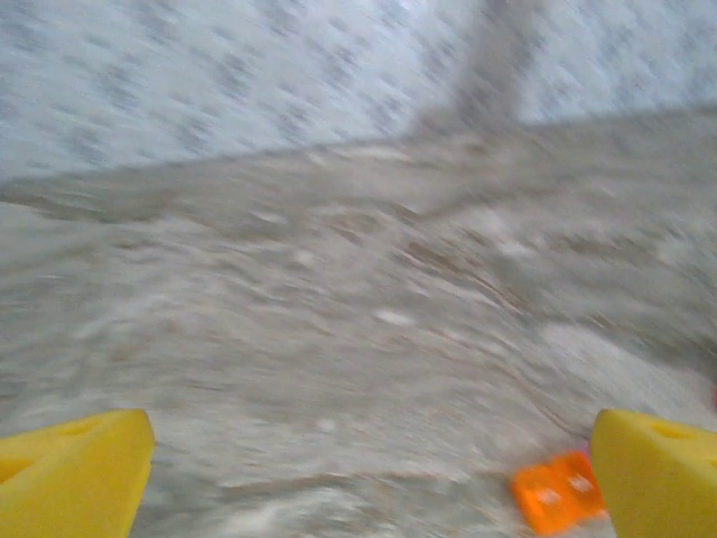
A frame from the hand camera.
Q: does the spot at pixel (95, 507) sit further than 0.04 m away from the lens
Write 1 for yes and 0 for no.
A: 1
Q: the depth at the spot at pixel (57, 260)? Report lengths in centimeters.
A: 43.1 cm.
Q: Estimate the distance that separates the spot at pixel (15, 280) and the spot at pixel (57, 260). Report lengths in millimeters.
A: 39 mm.
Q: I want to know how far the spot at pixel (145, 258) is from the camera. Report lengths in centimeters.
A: 43.7 cm.
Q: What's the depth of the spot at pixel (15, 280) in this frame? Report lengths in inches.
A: 16.4 in.
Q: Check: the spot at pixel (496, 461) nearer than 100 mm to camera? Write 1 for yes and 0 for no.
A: 0
